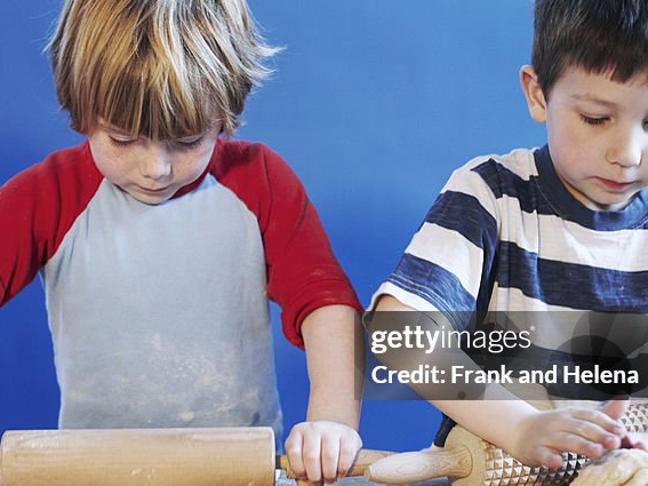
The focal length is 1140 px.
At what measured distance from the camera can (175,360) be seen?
1.26 meters

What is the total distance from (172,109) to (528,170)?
0.39 m

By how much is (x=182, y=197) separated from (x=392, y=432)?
1.10 metres

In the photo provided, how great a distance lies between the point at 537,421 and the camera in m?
1.04

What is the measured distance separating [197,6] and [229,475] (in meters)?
0.48

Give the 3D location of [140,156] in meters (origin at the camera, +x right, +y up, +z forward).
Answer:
(-0.19, 0.09, 1.13)

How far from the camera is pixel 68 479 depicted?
1.02 m

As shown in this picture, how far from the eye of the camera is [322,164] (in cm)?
206

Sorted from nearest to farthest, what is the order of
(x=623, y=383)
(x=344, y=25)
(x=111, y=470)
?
(x=111, y=470)
(x=623, y=383)
(x=344, y=25)

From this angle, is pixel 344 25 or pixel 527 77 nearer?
pixel 527 77

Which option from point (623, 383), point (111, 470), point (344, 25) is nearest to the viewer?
point (111, 470)

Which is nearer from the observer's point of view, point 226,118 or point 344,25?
point 226,118

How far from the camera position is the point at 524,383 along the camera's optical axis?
1.19 m

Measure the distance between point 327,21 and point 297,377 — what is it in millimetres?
668

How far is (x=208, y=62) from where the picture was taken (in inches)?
45.0

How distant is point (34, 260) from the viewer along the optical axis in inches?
48.4

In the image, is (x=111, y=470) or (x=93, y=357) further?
(x=93, y=357)

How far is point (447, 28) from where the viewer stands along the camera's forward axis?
6.65 ft

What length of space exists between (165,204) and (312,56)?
841 millimetres

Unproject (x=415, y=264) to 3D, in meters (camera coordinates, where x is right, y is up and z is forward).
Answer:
(0.09, -0.02, 1.12)

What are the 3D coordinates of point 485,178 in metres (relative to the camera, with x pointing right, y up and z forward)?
(0.17, 0.07, 1.20)

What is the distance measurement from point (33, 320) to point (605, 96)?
1342 millimetres

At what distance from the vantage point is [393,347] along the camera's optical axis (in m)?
1.11
